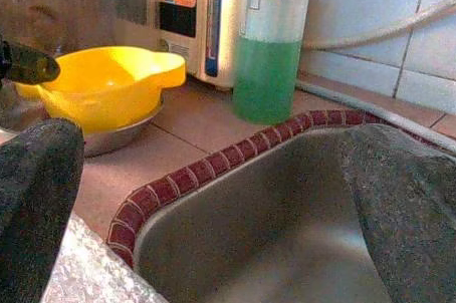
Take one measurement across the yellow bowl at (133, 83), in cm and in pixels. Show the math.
Actual size: about 12.0 cm
Edge pixels: (43, 101), (185, 73)
Size in pixels = sqrt((185 - 43)^2 + (101 - 73)^2) = 145 px
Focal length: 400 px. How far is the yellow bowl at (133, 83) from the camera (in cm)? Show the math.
Depth = focal length * actual size / size in pixels = 400 * 12.0 / 145 = 33.1 cm
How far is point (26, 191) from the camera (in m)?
0.068
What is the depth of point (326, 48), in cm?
52.6
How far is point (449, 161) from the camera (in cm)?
7.4
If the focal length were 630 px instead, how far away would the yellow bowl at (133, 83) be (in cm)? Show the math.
Depth = focal length * actual size / size in pixels = 630 * 12.0 / 145 = 52.1 cm
